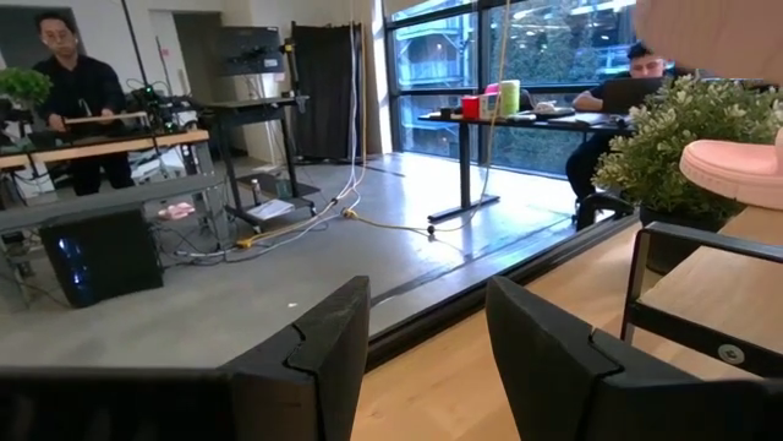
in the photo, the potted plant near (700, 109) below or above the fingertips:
above
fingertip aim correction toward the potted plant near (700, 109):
30 cm right, 3 cm up
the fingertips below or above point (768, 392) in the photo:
above
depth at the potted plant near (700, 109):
39 cm
